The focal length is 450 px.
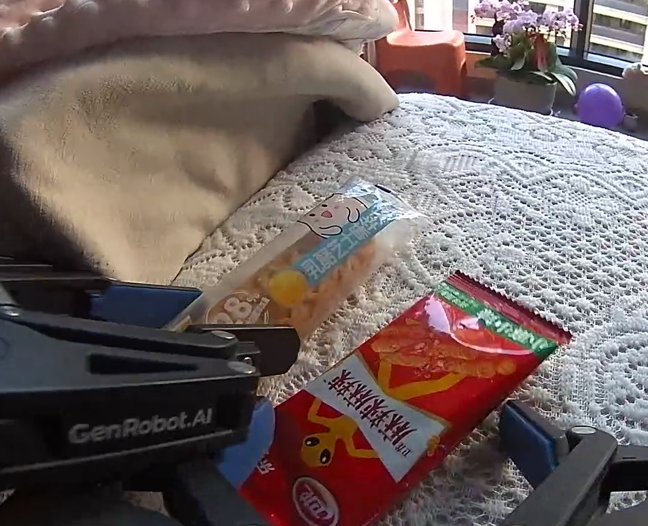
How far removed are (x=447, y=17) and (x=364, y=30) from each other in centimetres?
211.1

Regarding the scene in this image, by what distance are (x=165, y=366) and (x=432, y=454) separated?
0.08m

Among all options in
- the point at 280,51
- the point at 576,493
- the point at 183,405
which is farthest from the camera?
the point at 280,51

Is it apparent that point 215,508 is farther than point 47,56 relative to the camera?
No

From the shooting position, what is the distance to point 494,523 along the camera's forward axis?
0.392 ft

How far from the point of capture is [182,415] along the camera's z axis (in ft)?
0.29

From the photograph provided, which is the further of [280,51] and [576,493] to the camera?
[280,51]

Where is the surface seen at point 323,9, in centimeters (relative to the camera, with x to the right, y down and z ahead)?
(-0.5, -14.8, 23.2)

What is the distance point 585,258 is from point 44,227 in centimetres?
25.8

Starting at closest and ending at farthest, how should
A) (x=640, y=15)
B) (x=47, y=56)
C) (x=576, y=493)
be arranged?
(x=576, y=493)
(x=47, y=56)
(x=640, y=15)

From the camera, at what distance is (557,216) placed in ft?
0.78

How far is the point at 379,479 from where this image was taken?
11.5 cm

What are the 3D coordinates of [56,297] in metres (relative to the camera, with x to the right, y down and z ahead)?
(-0.098, 0.010, 0.142)

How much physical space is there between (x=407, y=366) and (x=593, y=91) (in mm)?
1786

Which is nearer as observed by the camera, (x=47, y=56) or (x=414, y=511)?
(x=414, y=511)

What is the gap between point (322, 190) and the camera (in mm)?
284

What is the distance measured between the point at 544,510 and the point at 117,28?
0.790 feet

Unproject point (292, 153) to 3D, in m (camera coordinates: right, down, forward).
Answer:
(-0.025, -0.084, 0.337)

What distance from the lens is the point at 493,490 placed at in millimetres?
128

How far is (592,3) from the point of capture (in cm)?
147.7

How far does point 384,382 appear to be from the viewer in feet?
0.44

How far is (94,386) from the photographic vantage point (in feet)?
0.23

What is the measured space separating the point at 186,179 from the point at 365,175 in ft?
0.38
